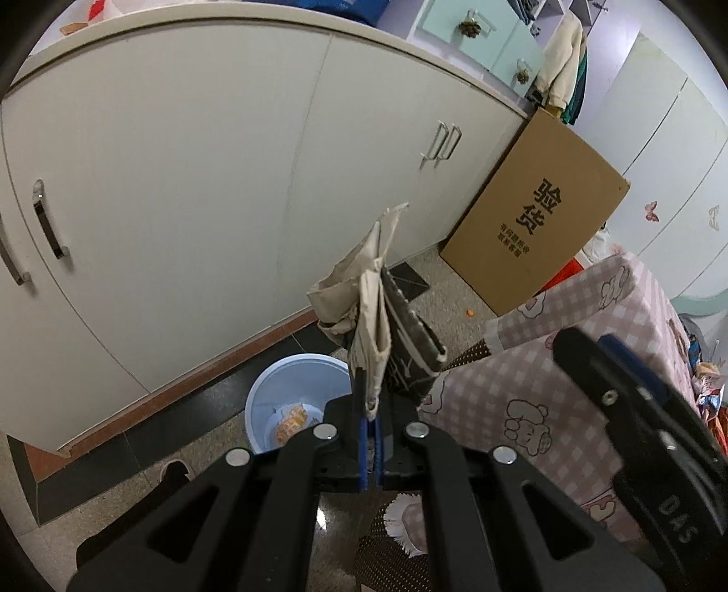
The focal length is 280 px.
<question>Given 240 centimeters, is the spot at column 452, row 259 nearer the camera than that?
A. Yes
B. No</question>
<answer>A</answer>
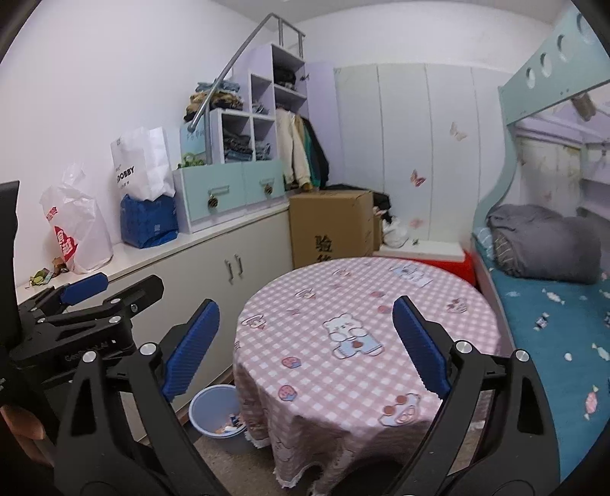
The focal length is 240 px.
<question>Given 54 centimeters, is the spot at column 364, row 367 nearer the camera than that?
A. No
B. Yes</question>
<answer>B</answer>
